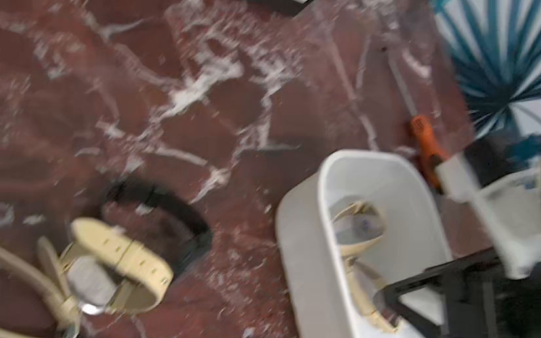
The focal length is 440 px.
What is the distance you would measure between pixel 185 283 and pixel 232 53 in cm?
21.3

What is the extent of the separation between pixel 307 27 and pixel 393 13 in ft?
0.78

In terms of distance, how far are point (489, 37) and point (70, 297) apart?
79.1 cm

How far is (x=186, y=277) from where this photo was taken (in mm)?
298

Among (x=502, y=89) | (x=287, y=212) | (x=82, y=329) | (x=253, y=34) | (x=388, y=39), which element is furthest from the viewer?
(x=502, y=89)

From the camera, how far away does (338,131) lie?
0.49 meters

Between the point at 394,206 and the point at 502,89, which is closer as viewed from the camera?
the point at 394,206

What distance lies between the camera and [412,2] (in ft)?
2.52

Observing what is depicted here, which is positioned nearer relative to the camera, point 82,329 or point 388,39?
point 82,329

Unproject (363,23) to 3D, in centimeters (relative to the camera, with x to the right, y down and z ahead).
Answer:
(12.0, -17.9, 62.5)

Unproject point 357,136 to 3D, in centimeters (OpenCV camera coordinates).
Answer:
(9.5, -3.1, 51.5)

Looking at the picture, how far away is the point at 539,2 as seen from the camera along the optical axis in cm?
75.6

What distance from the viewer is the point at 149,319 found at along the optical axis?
10.62 inches

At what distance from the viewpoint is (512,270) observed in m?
0.31

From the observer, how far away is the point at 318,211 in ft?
1.06

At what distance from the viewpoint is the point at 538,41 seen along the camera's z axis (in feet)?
2.47

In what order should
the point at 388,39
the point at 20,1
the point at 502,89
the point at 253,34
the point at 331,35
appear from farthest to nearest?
1. the point at 502,89
2. the point at 388,39
3. the point at 331,35
4. the point at 253,34
5. the point at 20,1

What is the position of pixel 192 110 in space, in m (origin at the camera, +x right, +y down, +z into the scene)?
(-0.064, -0.044, 0.357)

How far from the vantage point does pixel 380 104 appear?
0.58 metres

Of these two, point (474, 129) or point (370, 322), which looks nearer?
point (370, 322)

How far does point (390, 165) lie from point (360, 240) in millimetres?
69

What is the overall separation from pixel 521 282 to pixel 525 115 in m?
0.53

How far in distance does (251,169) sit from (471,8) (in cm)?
62.6
